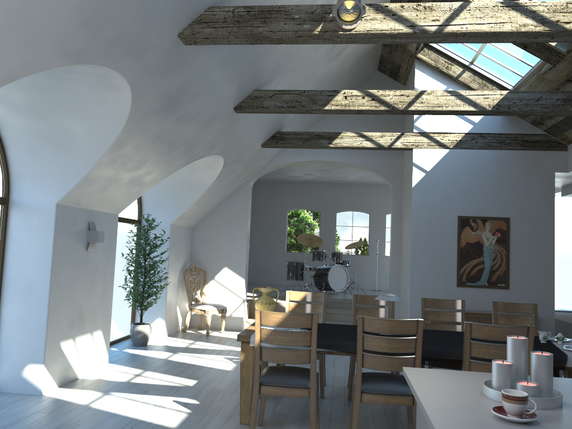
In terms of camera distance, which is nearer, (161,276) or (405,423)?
(405,423)

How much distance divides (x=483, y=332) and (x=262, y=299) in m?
6.08

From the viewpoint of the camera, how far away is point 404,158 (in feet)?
28.2

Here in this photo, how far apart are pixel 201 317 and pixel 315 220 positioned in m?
6.08

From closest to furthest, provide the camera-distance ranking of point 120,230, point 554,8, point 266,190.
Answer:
point 554,8, point 120,230, point 266,190

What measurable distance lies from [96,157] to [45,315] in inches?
62.2

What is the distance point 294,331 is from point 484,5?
276 centimetres

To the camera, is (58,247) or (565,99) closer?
(58,247)

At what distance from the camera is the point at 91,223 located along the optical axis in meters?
5.44

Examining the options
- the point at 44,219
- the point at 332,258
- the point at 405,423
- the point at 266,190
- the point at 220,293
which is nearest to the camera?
the point at 405,423

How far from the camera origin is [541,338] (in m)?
4.33

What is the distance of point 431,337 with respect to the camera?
14.3 ft

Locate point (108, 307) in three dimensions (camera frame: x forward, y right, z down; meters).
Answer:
(5.92, -2.12, 1.11)

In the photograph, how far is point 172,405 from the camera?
452 cm

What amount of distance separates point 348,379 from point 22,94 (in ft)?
13.9

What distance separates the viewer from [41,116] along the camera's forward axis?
448 centimetres

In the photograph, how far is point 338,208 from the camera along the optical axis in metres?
14.0

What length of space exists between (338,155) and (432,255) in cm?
260

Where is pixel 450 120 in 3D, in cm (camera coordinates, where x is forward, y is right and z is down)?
(748, 248, -142)

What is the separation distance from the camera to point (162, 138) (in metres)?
5.21

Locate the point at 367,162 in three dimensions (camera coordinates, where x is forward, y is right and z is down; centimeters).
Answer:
(885, 146, -93)

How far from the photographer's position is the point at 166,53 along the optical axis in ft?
13.1

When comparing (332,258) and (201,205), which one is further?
(332,258)
